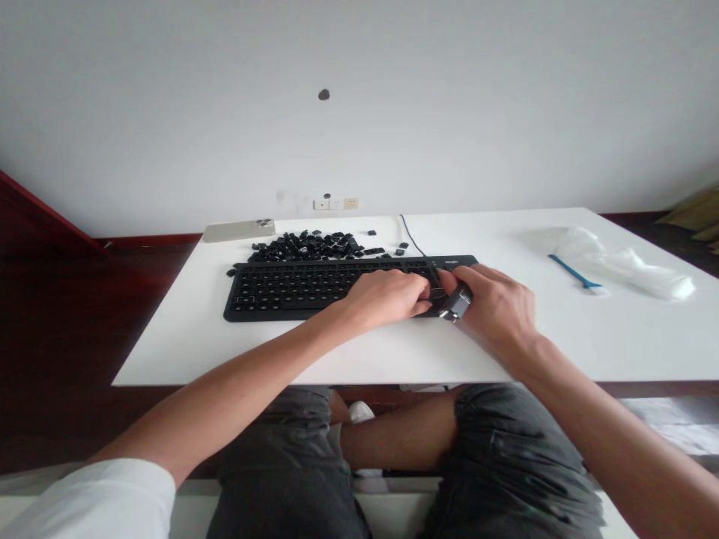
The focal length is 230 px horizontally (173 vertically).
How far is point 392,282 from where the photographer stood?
0.296 m

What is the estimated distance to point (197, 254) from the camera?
42.8 centimetres

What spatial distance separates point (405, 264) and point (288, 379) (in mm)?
297

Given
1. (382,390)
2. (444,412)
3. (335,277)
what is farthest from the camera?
(382,390)

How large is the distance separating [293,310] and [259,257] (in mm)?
175

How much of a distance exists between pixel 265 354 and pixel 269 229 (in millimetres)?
379

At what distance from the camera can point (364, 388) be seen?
100.2 centimetres

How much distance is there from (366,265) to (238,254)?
25.7 centimetres

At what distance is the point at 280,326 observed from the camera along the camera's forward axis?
1.035 ft

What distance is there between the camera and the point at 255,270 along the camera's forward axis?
0.389 m

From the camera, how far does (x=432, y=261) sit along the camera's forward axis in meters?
0.443

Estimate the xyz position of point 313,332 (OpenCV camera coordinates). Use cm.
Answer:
(-5.0, 9.1, 24.9)

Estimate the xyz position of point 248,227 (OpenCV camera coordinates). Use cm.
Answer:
(-25.7, -13.1, 50.3)

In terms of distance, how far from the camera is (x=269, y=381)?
0.225 meters

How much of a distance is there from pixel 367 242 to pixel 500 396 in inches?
16.98

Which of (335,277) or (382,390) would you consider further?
(382,390)

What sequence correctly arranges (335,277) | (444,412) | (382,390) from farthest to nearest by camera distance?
(382,390)
(444,412)
(335,277)

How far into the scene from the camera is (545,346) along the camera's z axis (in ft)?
1.006

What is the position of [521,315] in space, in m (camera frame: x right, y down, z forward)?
(0.186, 0.070, 0.317)

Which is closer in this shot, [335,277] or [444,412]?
[335,277]

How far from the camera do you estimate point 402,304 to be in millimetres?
283

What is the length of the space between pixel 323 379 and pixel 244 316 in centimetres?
15.8
